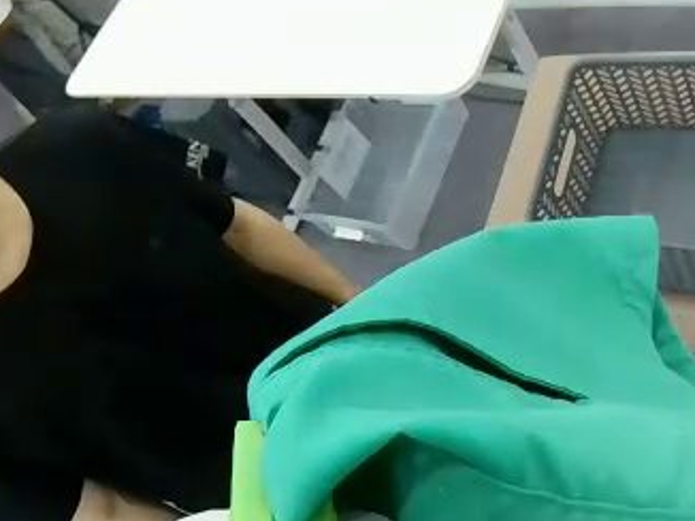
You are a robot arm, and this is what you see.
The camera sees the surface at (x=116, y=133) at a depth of 0.79 metres.
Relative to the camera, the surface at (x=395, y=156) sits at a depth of 2.37 metres.
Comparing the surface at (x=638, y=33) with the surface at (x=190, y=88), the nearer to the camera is the surface at (x=190, y=88).
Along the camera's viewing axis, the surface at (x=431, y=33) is 1.17 metres out.
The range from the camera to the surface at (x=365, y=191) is 2.38 metres.
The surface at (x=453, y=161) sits 2.25 metres from the camera.
